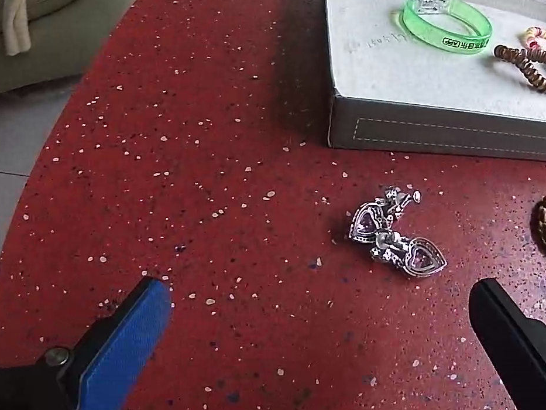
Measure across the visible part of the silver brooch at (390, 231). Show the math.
Real span: about 3.6 cm
Edges: (377, 197), (406, 273)
Span in pixels = sqrt((406 - 377)^2 + (273 - 197)^2) = 81 px
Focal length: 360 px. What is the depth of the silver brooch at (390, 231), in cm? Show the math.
Depth = focal length * real span / span in pixels = 360 * 3.6 / 81 = 16.0 cm
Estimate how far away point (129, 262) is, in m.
0.146
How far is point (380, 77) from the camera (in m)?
0.222
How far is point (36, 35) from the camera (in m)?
0.704
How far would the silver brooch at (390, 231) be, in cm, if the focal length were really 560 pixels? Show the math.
Depth = focal length * real span / span in pixels = 560 * 3.6 / 81 = 24.9 cm
